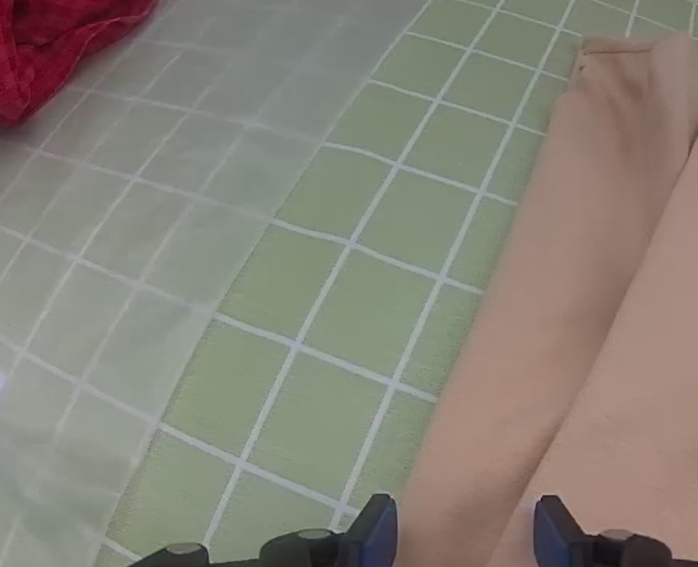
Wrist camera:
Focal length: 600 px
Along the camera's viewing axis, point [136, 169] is 277 millimetres out.
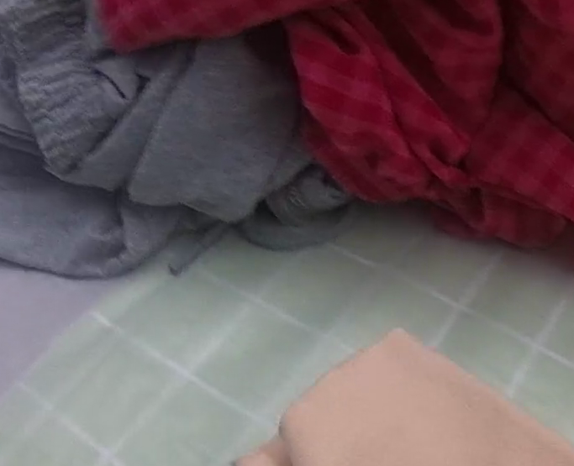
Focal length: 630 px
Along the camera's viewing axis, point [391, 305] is 274 millimetres out.
